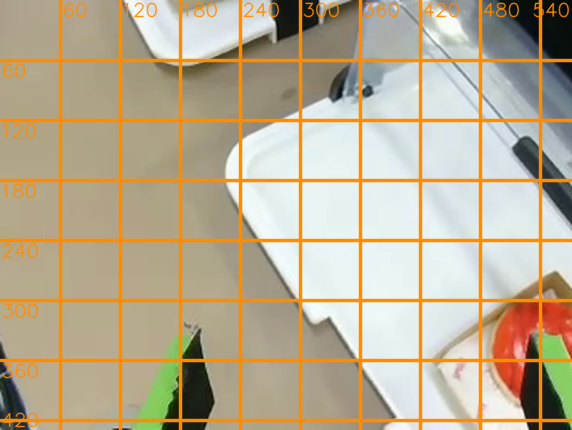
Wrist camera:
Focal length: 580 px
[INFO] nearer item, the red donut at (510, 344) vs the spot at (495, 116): The spot at (495, 116).
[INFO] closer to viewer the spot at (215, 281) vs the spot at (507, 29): The spot at (507, 29).
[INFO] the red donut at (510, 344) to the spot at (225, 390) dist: 9.2 in.
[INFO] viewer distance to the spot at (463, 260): 19.7 in.
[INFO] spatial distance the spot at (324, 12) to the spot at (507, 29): 11.1 in.
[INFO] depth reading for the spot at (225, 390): 18.2 in.
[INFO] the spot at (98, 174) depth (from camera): 21.4 in.
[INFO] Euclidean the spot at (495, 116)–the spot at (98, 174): 14.5 in.
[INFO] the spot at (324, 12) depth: 24.6 in.
